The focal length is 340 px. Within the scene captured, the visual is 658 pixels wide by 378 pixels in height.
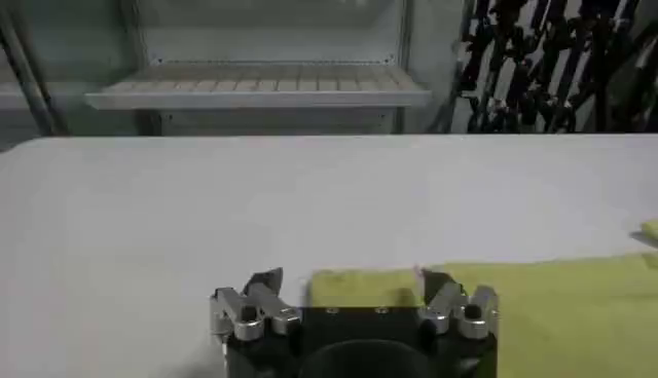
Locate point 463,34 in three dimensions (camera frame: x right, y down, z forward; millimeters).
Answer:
(295, -353, 749)

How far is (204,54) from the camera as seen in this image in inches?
46.12

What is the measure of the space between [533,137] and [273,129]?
0.95m

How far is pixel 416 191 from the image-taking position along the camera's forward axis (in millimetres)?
356

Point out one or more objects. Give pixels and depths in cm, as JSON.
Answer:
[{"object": "white tabletop", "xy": [256, 194], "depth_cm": 34.5}]

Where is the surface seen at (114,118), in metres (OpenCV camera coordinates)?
(-0.640, -0.222, 0.999)

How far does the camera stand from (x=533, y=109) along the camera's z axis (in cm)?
106.9

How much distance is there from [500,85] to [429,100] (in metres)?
0.31

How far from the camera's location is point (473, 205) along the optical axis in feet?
1.10

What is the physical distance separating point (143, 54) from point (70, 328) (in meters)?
1.19

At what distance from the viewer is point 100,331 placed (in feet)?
0.68

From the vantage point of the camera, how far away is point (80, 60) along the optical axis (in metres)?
0.87

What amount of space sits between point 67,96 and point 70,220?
70.3 centimetres

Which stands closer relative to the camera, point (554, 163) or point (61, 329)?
point (61, 329)

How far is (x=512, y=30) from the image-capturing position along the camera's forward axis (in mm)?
948

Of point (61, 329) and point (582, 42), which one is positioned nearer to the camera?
point (61, 329)

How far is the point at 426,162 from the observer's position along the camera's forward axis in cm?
41.4

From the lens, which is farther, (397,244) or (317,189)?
(317,189)
